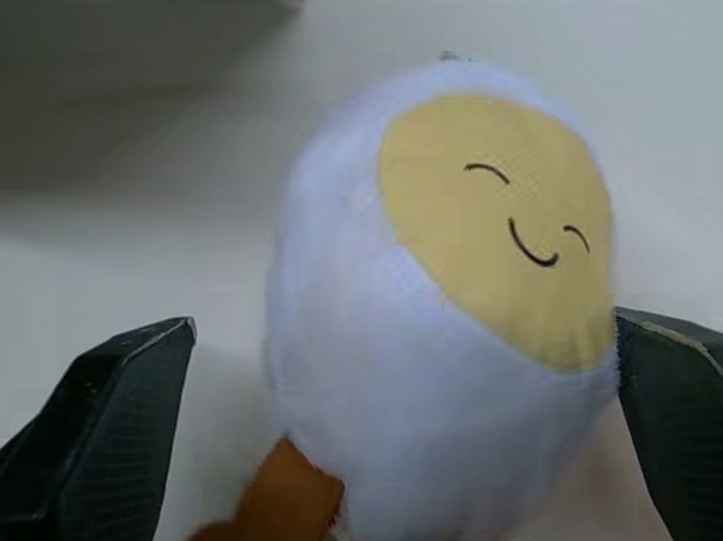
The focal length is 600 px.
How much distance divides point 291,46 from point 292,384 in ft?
0.424

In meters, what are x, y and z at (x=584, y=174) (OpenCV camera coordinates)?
(0.039, -0.017, 0.105)

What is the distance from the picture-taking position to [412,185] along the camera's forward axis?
92mm

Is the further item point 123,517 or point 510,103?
point 510,103

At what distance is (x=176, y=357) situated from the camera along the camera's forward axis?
0.299 ft

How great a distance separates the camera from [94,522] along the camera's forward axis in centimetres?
6.5

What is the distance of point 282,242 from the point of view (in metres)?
0.096

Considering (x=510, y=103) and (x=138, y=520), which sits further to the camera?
(x=510, y=103)

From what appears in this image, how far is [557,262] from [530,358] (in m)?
0.020

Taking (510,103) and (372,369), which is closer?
(372,369)

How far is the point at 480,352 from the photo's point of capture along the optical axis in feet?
0.252

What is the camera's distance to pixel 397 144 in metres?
0.096

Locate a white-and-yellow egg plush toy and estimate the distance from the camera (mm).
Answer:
(446,315), 76 mm

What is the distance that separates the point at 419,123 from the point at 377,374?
4.5 centimetres

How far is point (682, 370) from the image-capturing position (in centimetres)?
7.8

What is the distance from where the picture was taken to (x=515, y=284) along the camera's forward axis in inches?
3.42

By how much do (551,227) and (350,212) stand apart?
0.033m

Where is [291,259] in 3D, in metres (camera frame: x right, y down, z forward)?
(-0.011, -0.002, 0.092)
